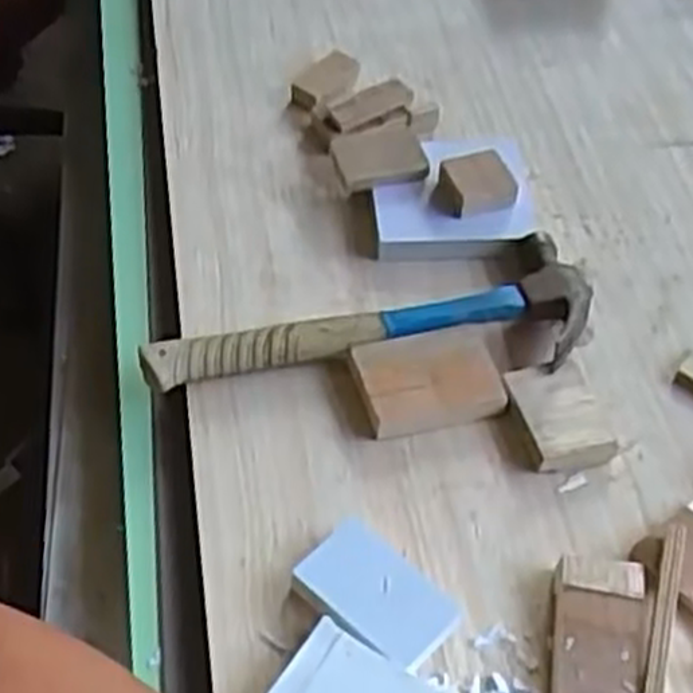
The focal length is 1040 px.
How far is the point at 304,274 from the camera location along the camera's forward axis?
0.71 meters

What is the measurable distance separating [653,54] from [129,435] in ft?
1.79

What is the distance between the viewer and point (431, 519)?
592mm

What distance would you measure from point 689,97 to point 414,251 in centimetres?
30.0

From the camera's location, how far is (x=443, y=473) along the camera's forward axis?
0.61 metres

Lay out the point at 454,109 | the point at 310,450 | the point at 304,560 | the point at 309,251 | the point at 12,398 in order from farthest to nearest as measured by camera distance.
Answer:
1. the point at 12,398
2. the point at 454,109
3. the point at 309,251
4. the point at 310,450
5. the point at 304,560

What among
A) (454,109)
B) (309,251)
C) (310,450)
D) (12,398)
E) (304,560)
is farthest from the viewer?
(12,398)

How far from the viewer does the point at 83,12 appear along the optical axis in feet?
5.16

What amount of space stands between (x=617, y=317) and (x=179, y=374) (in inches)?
11.38

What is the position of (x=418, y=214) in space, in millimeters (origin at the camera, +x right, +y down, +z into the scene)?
(49, -91, 733)

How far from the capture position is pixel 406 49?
87.7cm

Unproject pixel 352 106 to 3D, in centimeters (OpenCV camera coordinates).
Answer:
(0.4, -17.8, 79.0)

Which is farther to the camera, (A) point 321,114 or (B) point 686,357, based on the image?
(A) point 321,114

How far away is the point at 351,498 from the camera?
1.959 feet

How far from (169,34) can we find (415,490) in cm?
46.2

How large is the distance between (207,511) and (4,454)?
0.99 metres

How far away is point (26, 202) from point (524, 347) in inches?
55.13

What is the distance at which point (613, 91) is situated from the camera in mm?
859

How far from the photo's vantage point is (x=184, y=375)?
63.2cm

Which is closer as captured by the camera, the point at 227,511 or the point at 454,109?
the point at 227,511

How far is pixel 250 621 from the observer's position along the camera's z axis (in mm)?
547

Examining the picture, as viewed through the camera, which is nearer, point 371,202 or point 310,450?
point 310,450

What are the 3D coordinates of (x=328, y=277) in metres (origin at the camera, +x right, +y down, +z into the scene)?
(-0.013, -0.046, 0.707)
